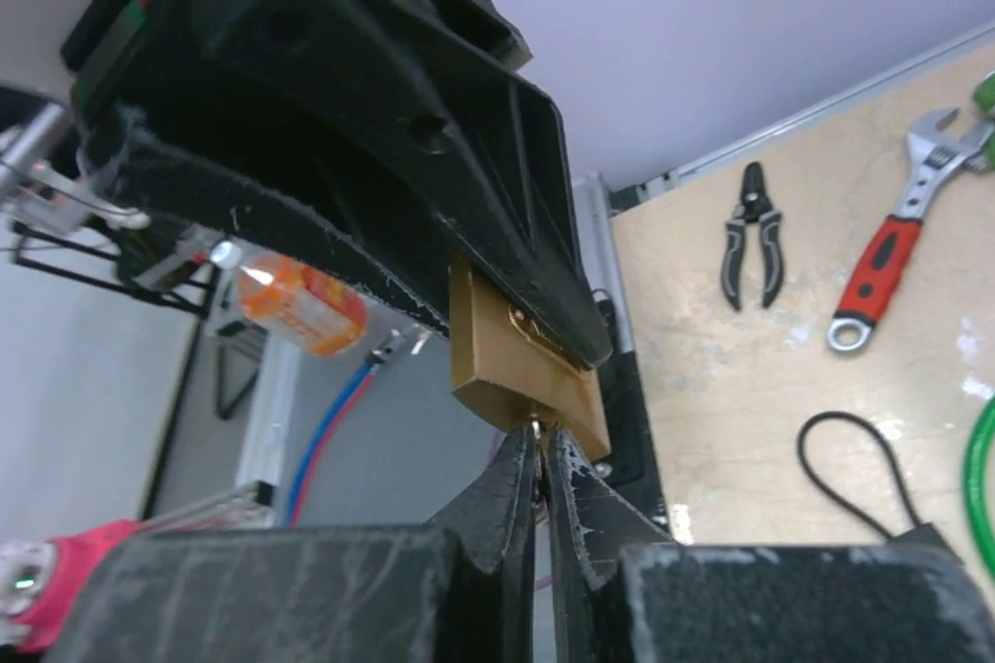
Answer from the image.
Q1. Distance of the brass padlock from the gripper fingertips? [inches]
A1. approx 0.7 inches

